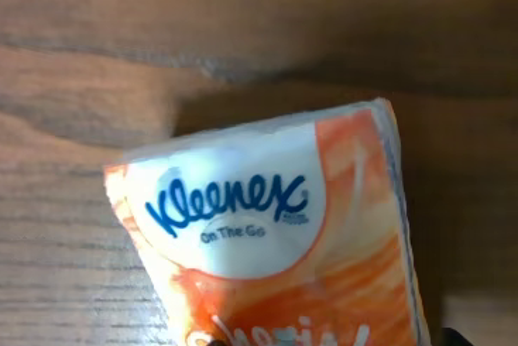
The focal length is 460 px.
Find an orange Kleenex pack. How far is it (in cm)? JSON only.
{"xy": [259, 204], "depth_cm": 8.1}
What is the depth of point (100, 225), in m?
0.11
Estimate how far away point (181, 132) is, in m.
0.11
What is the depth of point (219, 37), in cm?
10.1
